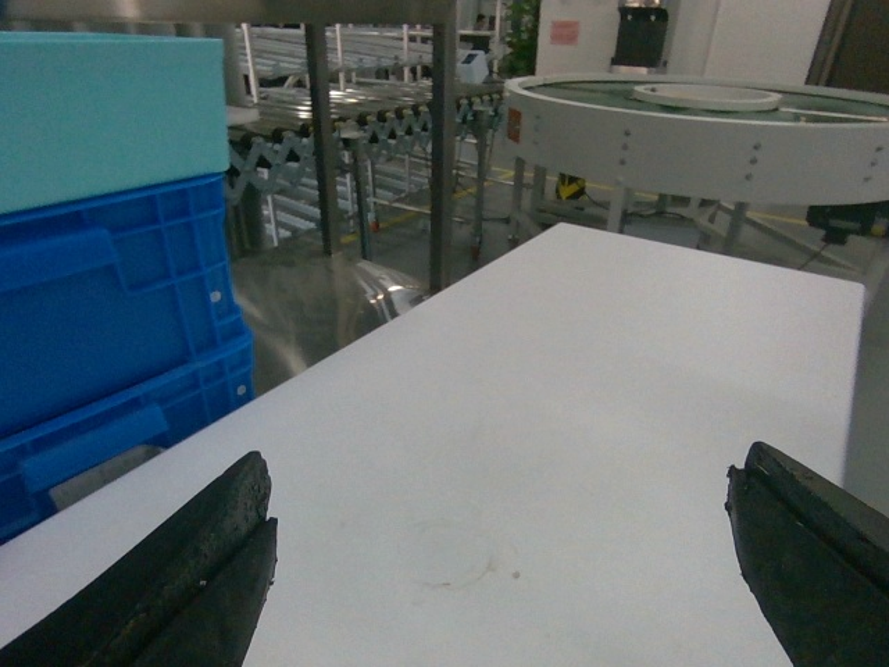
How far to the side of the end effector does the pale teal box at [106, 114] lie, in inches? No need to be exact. Centering the tool tip on the pale teal box at [106, 114] calls for a sideways translation of 10 in left.
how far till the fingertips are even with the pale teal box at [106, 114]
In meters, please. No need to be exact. Looking down the gripper's axis, the fingertips are behind the pale teal box at [106, 114] by 0.35 m.
